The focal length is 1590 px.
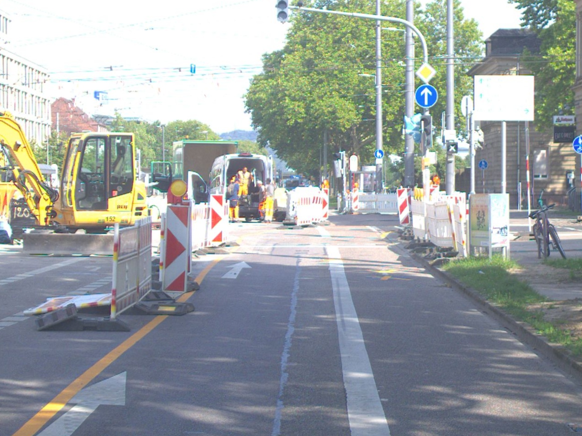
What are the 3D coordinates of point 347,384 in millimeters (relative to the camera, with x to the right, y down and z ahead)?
(452, 1321, 12654)

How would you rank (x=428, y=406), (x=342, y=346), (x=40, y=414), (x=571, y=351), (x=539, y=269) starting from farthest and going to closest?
(x=539, y=269) → (x=342, y=346) → (x=571, y=351) → (x=428, y=406) → (x=40, y=414)

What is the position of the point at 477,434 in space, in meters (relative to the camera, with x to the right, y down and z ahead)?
(1.19, 1.38, 10.16)

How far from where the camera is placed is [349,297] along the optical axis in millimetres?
21880

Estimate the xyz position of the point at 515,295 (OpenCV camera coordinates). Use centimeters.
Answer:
(284, 97, 2010)

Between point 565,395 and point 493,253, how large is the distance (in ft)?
48.8

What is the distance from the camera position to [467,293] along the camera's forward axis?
22.8 metres

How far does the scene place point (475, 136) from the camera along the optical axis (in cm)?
5514

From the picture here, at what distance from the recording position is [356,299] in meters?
21.4

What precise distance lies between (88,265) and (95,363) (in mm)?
14748

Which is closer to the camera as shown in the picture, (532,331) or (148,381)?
(148,381)

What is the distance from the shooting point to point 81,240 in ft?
105

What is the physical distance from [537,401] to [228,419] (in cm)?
251

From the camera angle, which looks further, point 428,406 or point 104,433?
point 428,406

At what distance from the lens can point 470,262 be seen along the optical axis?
2666 cm

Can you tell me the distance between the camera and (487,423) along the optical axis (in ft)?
34.9

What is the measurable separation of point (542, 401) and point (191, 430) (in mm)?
3035

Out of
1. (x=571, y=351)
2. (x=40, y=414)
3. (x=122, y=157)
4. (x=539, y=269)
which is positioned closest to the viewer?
(x=40, y=414)

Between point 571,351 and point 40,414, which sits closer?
point 40,414

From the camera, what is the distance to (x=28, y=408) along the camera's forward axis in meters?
10.7

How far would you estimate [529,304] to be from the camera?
18789mm

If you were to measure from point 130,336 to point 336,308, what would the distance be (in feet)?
14.8

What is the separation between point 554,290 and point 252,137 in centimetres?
5226
